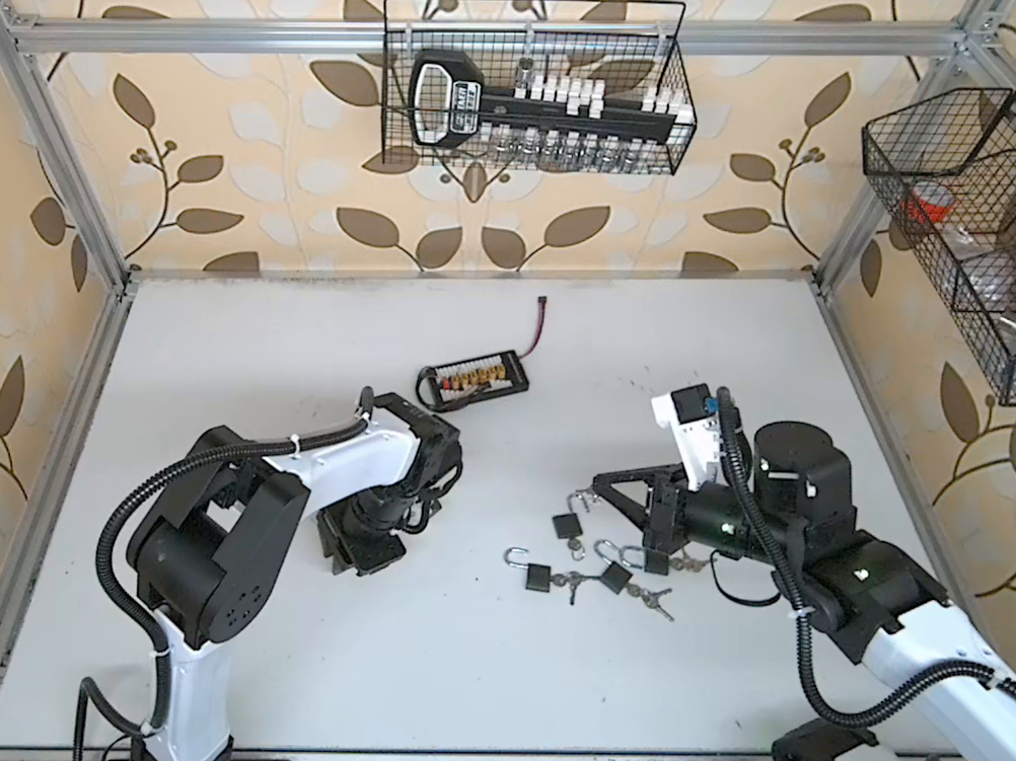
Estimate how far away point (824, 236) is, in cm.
119.4
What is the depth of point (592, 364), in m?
1.11
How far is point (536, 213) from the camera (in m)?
1.18
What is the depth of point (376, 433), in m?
0.66
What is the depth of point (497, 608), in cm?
89.4
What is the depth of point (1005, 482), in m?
0.89
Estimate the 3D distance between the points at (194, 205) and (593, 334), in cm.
65.3
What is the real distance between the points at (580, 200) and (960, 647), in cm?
79.9
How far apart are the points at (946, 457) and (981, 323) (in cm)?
41.3
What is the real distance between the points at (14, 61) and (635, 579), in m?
1.01
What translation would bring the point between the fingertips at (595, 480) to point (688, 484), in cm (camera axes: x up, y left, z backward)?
1.0, -6.5, 8.0
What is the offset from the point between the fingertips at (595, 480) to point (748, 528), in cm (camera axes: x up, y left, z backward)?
-2.2, -10.6, 11.0
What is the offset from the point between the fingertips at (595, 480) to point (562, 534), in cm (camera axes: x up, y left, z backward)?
-10.0, -0.1, -19.0
